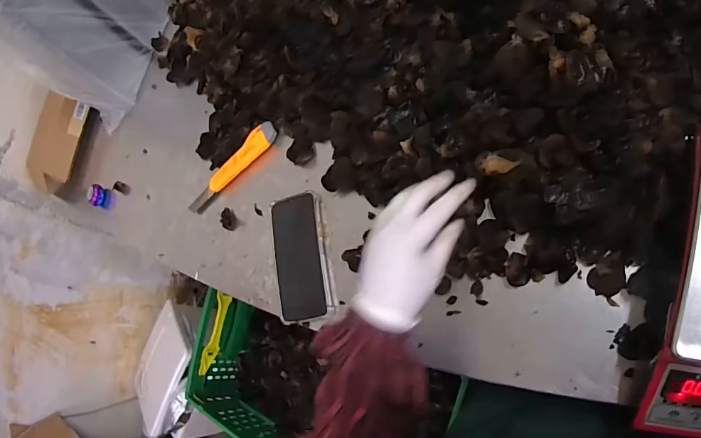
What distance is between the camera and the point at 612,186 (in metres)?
0.38

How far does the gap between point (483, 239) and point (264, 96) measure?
404mm

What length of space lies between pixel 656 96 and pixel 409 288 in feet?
1.13

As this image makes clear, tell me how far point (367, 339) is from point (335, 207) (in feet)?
0.84

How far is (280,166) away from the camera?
0.64 metres

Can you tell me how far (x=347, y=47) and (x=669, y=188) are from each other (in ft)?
1.38

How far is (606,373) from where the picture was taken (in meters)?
0.38

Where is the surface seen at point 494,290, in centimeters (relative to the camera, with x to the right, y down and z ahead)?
(15.5, 8.1, 45.9)

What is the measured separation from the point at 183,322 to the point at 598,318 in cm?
141.7

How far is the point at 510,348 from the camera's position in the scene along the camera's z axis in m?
0.44

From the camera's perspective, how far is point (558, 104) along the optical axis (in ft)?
1.33

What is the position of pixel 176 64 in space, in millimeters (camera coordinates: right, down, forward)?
(-393, -303, 845)

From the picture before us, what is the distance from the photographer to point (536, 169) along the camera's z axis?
41.4 centimetres

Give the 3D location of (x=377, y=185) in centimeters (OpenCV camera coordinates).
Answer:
(3.3, -4.0, 53.0)

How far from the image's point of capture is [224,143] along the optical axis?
0.68 meters

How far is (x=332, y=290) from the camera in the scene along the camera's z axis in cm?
54.8

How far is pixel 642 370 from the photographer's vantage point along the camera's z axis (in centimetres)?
36.3

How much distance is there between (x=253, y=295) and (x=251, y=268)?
0.04m
